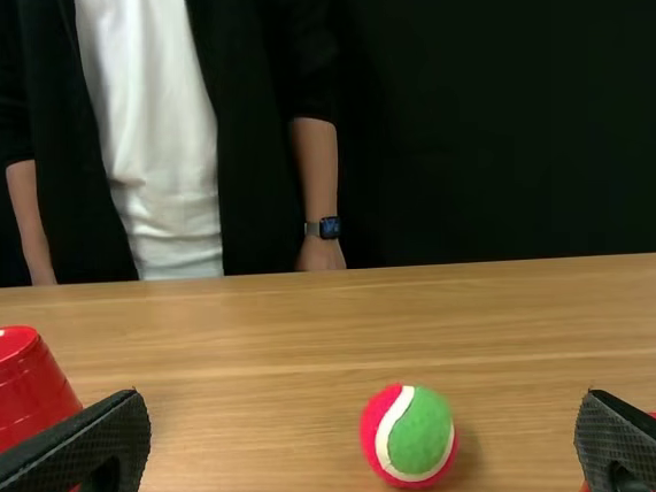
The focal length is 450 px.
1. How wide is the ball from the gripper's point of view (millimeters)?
62 mm
